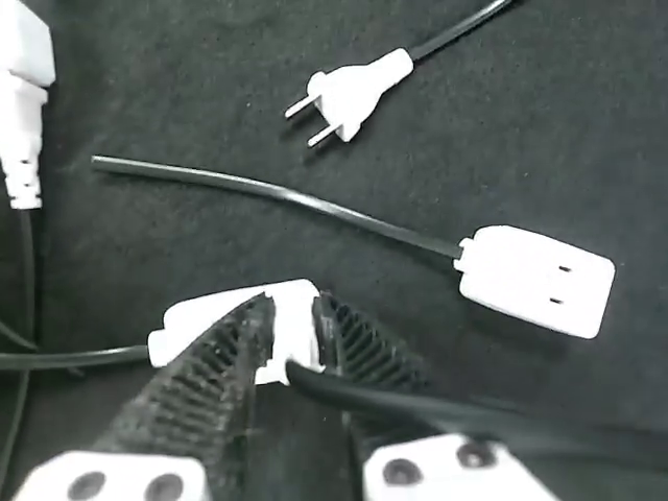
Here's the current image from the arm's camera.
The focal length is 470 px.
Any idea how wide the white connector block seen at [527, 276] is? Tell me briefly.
My estimate is 30 mm.

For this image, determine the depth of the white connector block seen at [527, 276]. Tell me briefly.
Depth: 162 mm.

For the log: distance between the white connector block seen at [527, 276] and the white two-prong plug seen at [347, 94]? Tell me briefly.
I get 87 mm.

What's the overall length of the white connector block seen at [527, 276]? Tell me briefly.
Best guess, 53 mm.

